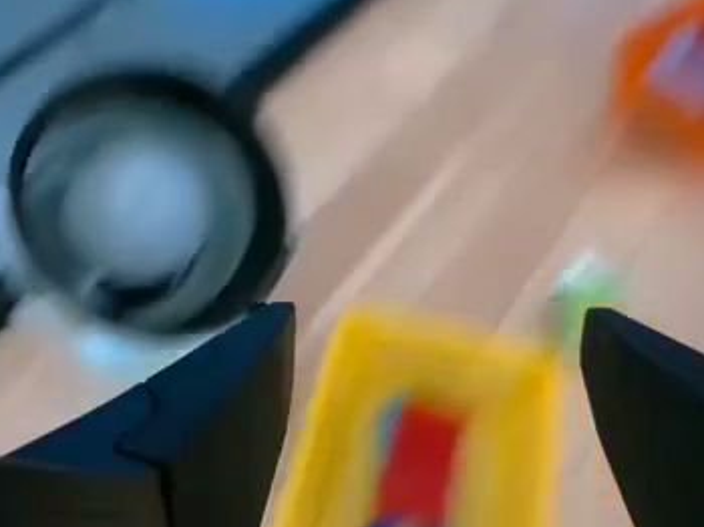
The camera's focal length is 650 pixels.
Input: how far r the fingers from the flat red block near x=417, y=459
Answer in a sentence.
Output: I'd put it at 23.6 cm.
